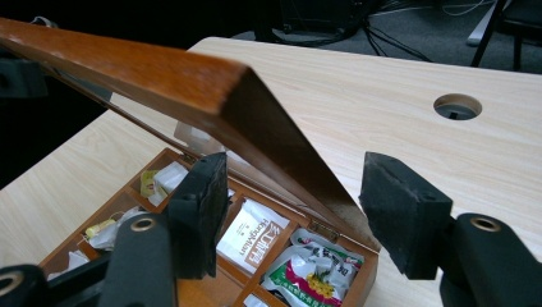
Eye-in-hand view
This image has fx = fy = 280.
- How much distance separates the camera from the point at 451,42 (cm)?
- approximately 141.7 cm
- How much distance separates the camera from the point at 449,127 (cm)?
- approximately 31.6 cm
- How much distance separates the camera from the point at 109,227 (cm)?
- approximately 27.1 cm
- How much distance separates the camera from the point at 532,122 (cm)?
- approximately 29.5 cm
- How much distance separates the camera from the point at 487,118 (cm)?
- approximately 31.2 cm
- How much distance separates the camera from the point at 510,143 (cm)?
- approximately 28.4 cm
